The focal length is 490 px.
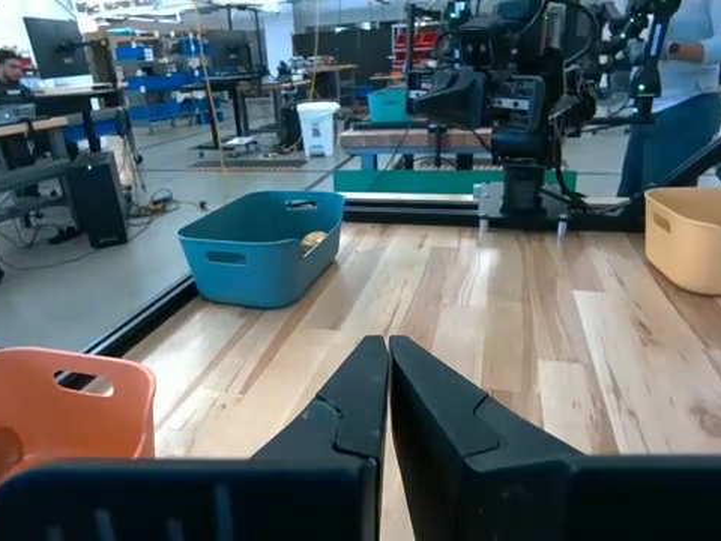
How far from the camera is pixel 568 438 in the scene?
0.33 m

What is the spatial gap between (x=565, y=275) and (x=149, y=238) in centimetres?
340.5

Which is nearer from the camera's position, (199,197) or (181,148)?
(199,197)

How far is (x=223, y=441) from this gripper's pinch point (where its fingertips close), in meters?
0.27

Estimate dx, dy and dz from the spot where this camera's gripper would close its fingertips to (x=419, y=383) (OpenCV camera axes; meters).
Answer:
(0.003, -0.001, -0.029)

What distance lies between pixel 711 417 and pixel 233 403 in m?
0.35

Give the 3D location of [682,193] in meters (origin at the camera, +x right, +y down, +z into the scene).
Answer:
(0.379, -0.091, 0.583)

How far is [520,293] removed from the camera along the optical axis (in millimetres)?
532

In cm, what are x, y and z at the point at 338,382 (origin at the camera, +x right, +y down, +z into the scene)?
(-0.4, 1.8, 7.9)

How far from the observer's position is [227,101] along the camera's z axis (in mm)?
5498

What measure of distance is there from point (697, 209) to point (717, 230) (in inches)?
5.36

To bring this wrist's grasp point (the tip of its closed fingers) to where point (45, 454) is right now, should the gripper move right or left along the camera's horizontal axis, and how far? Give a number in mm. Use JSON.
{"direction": "left", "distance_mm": 219}

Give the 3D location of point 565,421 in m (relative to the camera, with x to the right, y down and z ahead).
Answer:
(0.144, 0.106, 0.345)

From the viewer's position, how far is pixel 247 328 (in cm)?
48.7

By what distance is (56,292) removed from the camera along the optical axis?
8.858ft

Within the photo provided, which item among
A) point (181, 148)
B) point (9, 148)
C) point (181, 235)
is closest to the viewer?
point (181, 235)

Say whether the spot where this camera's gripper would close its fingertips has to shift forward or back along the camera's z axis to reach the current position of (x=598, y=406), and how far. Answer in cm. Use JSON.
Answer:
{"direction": "forward", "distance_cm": 24.9}

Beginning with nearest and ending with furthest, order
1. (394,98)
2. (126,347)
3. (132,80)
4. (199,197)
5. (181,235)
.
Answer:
1. (126,347)
2. (181,235)
3. (394,98)
4. (199,197)
5. (132,80)

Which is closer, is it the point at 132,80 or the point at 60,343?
the point at 60,343

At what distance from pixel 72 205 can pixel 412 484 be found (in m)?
3.78

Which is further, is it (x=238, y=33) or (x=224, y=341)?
(x=238, y=33)

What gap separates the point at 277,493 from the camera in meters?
0.04

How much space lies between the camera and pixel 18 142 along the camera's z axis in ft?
11.10

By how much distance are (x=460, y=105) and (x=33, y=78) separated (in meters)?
4.11

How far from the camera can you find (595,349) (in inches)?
16.73

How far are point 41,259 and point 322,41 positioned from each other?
336.9 cm

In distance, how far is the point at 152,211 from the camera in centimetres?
390.1
